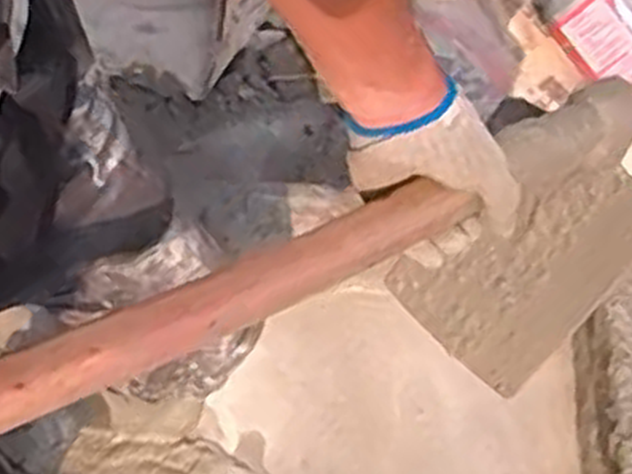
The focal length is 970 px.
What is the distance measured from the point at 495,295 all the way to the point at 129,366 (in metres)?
0.448

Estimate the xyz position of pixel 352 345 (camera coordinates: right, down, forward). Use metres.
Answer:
(0.043, 0.132, 1.182)

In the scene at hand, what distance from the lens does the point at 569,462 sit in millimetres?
1144

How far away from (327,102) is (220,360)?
0.788 m

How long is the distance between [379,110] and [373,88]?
0.019 meters

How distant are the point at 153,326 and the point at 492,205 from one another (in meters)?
0.255

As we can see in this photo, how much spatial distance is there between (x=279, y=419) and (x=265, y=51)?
2.225 ft

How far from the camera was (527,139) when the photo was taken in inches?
27.14

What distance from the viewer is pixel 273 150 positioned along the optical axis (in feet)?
5.083

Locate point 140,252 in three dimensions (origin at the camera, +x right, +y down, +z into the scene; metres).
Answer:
(-0.128, 0.011, 0.701)

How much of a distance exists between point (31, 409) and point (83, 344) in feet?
0.137

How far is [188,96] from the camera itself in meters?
1.528

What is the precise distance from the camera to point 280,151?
1548 millimetres

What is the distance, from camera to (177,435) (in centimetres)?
113.6

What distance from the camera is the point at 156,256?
2.325ft

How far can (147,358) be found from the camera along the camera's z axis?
1.611 ft

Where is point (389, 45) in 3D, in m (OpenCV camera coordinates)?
(0.040, -0.105, 0.536)

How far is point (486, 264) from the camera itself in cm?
86.2
